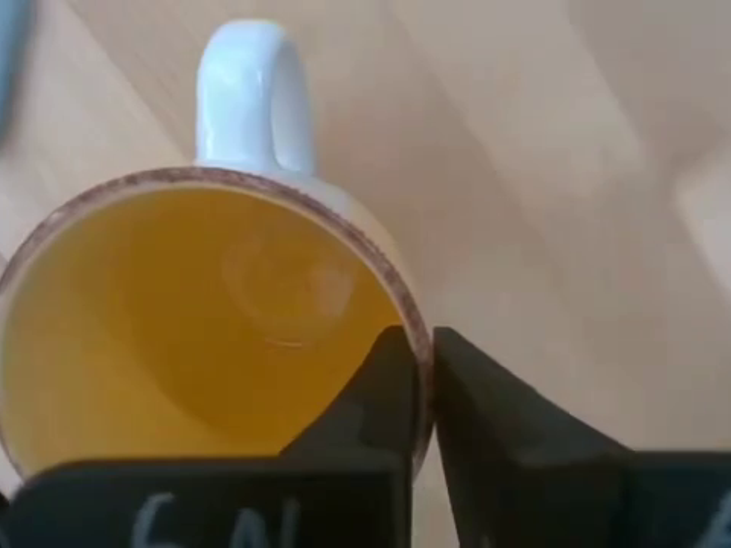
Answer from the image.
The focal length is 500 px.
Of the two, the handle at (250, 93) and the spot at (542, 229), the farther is the spot at (542, 229).
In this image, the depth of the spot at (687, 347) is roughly seven inches.
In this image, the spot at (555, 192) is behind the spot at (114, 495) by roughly six inches.
